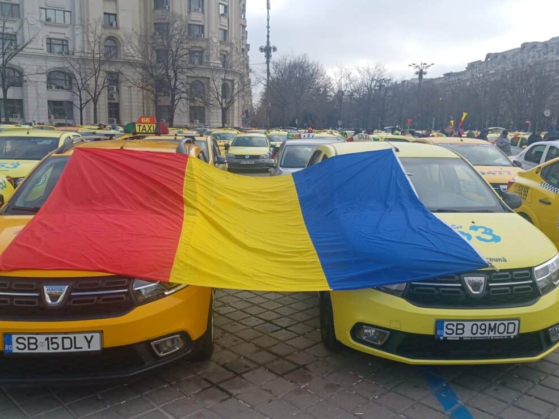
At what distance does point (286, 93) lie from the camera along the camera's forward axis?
61.3 meters

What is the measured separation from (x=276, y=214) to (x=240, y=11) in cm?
8114

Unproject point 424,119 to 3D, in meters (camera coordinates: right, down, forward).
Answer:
(21.66, -13.37, 75.19)

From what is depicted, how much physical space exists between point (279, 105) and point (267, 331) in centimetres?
6069

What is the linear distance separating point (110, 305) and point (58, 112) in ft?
209

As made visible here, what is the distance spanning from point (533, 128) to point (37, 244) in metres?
61.5

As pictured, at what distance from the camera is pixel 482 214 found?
4838 millimetres

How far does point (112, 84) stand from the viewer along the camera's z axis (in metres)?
62.0

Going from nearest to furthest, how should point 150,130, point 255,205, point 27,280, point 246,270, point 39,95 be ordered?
point 27,280 < point 246,270 < point 255,205 < point 150,130 < point 39,95

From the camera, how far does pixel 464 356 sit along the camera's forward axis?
12.4 feet

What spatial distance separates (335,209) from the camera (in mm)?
5069

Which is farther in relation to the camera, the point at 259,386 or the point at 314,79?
the point at 314,79

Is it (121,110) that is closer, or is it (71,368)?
(71,368)

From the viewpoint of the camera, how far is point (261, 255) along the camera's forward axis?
14.2ft

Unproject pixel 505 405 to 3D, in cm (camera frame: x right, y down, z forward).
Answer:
(164, 142, 365)

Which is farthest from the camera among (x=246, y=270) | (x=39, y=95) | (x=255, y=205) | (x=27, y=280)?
(x=39, y=95)

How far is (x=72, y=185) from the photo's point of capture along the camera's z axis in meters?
4.75

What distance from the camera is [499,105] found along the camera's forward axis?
215ft

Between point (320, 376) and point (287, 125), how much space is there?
208 feet

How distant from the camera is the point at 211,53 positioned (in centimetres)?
6552

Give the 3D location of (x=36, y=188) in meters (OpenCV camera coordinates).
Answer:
(-2.38, -0.21, 4.96)

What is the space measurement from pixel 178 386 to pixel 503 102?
2738 inches

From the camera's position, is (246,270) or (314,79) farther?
(314,79)
